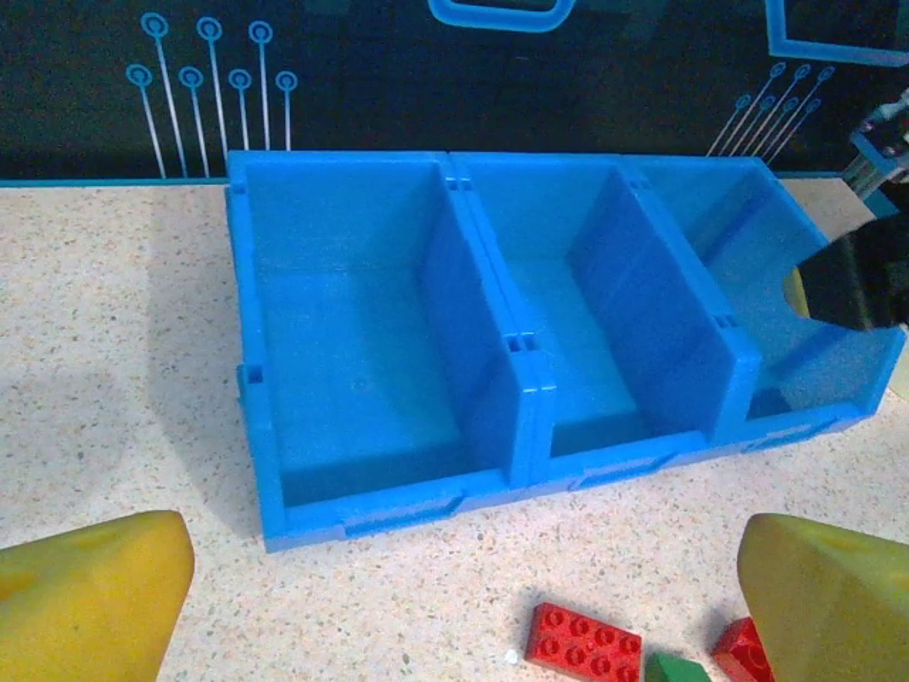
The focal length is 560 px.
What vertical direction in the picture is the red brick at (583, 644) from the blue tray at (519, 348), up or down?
Down.
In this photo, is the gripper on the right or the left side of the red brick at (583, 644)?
Left.
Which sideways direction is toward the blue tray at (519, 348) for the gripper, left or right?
Right.
